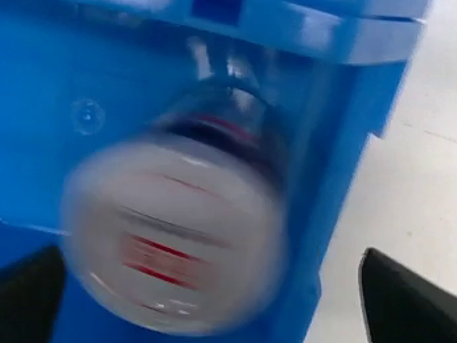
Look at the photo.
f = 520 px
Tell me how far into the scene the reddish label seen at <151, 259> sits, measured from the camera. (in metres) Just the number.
0.148
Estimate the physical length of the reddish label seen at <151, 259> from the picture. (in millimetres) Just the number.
23
